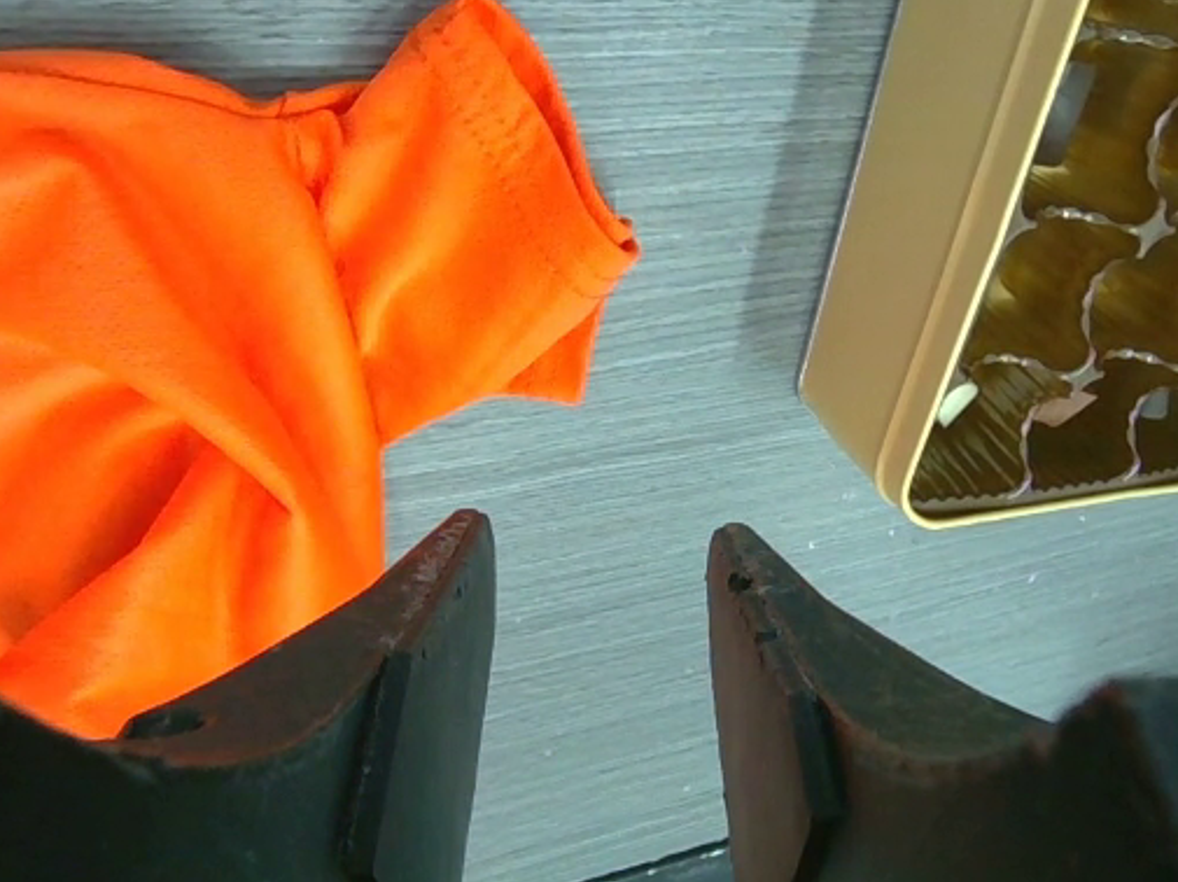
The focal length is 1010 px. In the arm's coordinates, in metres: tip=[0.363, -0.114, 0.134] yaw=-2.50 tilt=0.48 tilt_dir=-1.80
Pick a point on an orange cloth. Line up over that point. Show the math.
Orange cloth: pixel (59, 302)
Where the gripper would land: (441, 272)
Error right in the picture: about -0.075 m
Error up in the picture: about 0.008 m (as if seen from straight overhead; perspective puts the point's pixel below the landing spot)
Picture right, in the arm's axes = (cos(yaw), sin(yaw)) = (cos(-2.50), sin(-2.50)) = (-0.801, -0.598)
Picture up, in the arm's axes = (-sin(yaw), cos(yaw)) = (0.598, -0.801)
Move = error right * picture right + error up * picture up = -0.075 * (-0.801, -0.598) + 0.008 * (0.598, -0.801) = (0.065, 0.038) m
Goal = tip + move = (0.363, -0.114) + (0.065, 0.038) = (0.428, -0.076) m
Length of the move = sqrt(0.065^2 + 0.038^2) = 0.075 m
Lined up already (within 0.02 m)? 0.075 >= 0.02, so no
